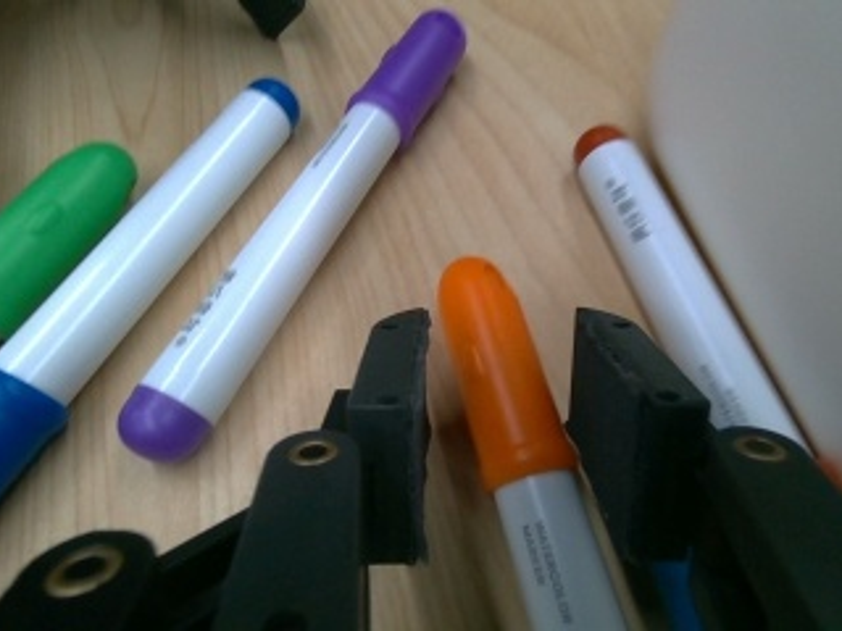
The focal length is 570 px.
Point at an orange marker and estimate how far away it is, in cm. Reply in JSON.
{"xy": [524, 450], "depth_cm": 9.3}
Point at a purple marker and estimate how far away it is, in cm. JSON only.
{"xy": [182, 395], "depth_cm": 9.8}
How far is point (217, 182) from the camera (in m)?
0.125
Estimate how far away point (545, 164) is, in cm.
15.1
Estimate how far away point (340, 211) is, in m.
0.125
